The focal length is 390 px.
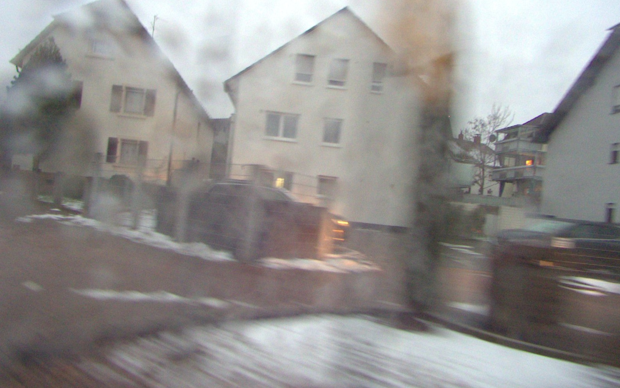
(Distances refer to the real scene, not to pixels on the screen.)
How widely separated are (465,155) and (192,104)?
21808 millimetres

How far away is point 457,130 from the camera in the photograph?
456 cm

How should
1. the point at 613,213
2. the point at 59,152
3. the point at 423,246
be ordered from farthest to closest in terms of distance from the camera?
1. the point at 613,213
2. the point at 59,152
3. the point at 423,246

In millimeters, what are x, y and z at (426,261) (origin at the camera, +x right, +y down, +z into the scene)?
(1325, 737, 4463)

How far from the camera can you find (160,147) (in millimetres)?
19712

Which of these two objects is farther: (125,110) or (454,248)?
(125,110)

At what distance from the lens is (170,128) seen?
19808 millimetres

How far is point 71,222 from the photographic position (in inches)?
393

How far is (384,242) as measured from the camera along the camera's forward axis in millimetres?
2603

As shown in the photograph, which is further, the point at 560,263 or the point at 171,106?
the point at 171,106

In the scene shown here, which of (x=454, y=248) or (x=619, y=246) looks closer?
(x=454, y=248)

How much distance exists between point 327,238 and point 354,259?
3.71 ft

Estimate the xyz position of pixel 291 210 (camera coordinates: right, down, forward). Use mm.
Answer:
(-393, 330, 7996)

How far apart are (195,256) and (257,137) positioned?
1278cm

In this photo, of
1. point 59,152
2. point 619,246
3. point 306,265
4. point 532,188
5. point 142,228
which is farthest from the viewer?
point 532,188

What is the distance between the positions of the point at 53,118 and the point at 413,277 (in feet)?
59.7

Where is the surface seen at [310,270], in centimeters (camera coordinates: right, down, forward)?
(0, 149, 780)

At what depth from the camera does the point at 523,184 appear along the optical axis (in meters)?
41.3

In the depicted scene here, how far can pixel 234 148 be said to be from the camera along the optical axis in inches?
768

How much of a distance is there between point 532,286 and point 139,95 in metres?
20.0

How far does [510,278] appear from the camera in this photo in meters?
5.55

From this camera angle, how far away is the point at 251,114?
19.6 meters

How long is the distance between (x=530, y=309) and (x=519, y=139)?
127 feet
